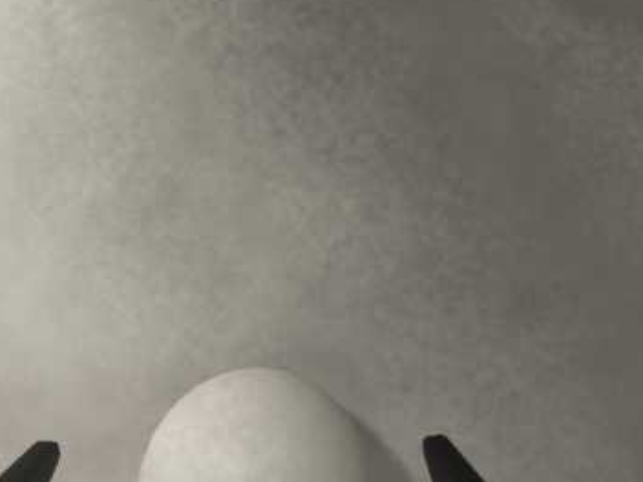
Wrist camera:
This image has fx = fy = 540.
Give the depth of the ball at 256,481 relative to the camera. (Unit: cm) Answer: Maybe 12.7cm.
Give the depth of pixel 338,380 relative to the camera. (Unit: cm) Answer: Maybe 18.5cm.
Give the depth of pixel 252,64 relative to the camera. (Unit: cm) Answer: Maybe 15.2cm.
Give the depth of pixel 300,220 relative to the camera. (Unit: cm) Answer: Maybe 16.7cm.
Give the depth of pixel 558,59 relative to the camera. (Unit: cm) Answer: Maybe 15.7cm.
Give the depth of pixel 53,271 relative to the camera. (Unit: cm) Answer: Maybe 16.8cm.
